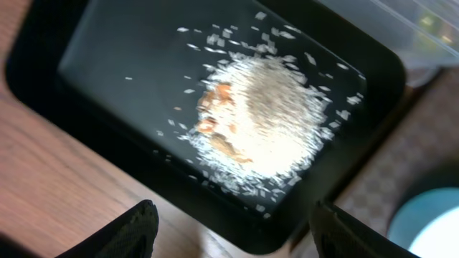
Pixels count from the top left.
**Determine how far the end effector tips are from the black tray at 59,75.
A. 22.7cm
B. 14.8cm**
A. 22.7cm

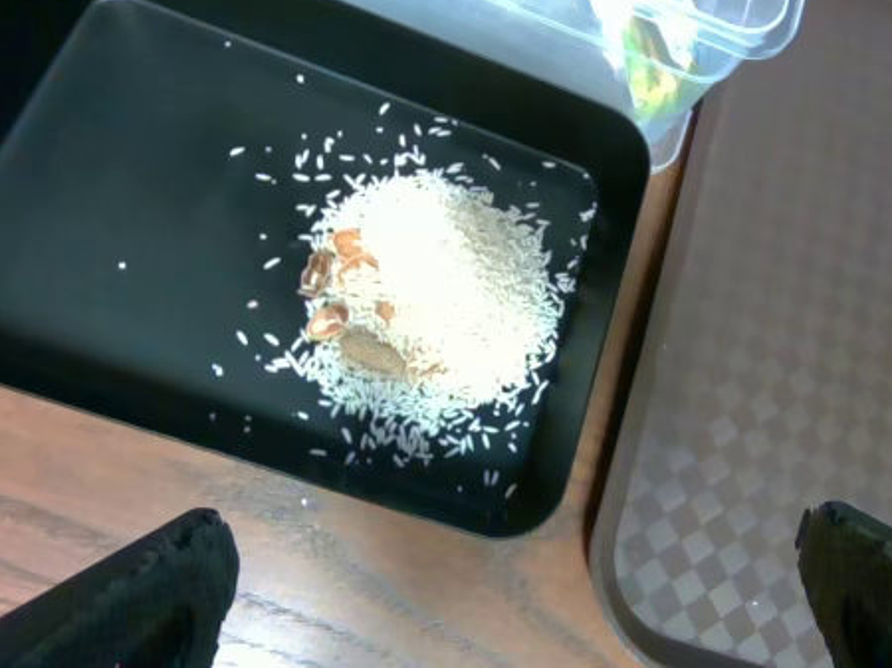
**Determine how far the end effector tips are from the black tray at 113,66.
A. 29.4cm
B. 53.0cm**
A. 29.4cm

